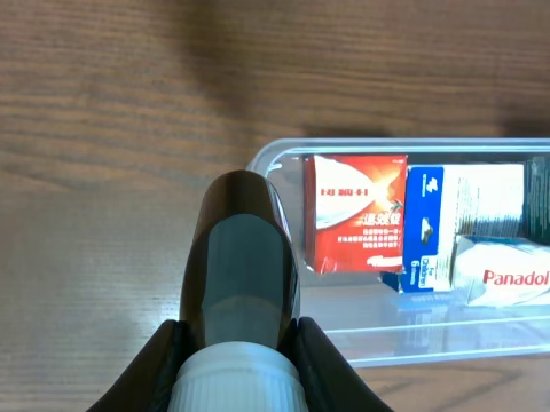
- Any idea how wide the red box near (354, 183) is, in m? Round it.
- about 0.07 m
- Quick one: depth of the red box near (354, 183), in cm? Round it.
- about 26 cm
